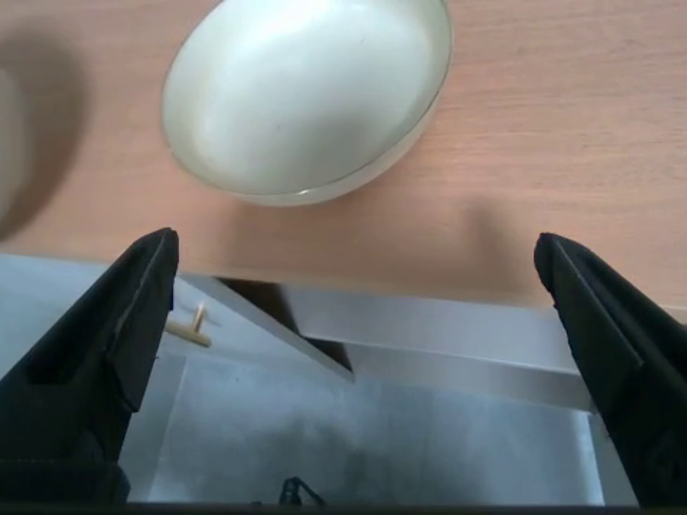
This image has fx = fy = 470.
The dish at column 305, row 93 lies at roughly 263 mm from the camera.
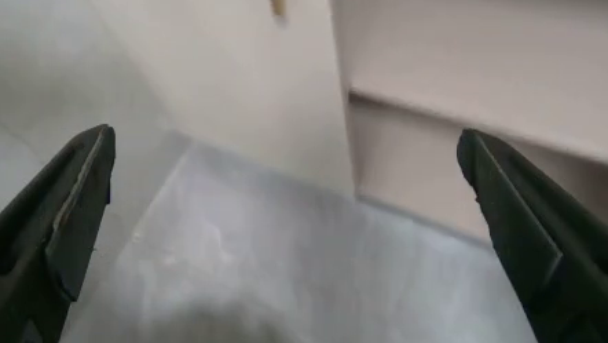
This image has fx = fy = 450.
Point column 176, row 4 lies at roughly 490 mm from the camera.
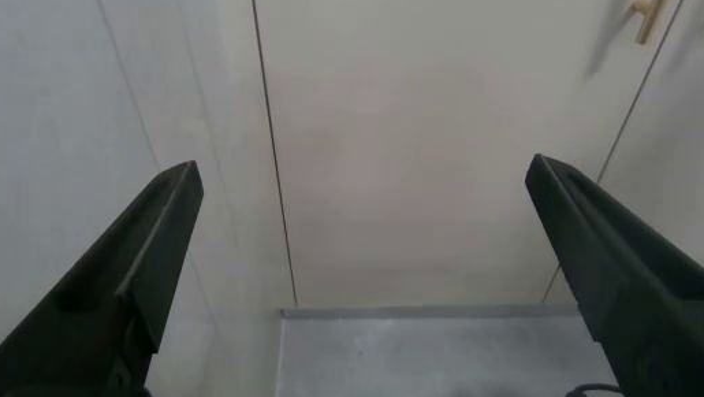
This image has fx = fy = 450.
The pale cabinet door at column 446, row 147 lies at roughly 498 mm from the camera.
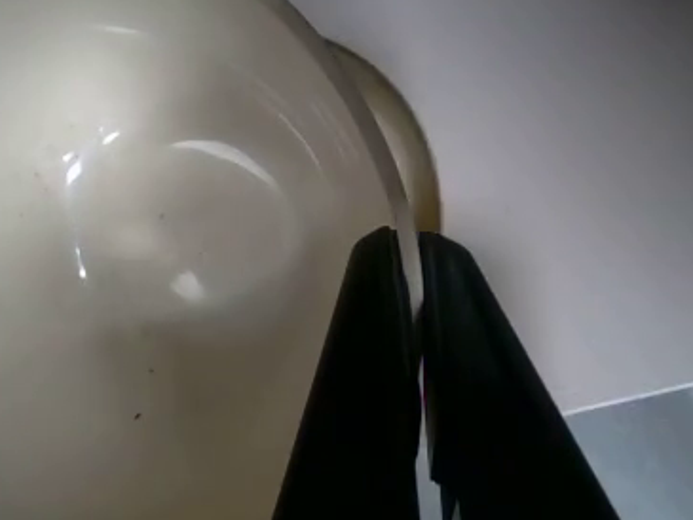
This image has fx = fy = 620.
Point column 551, row 369 lies at roughly 199 mm from the camera.
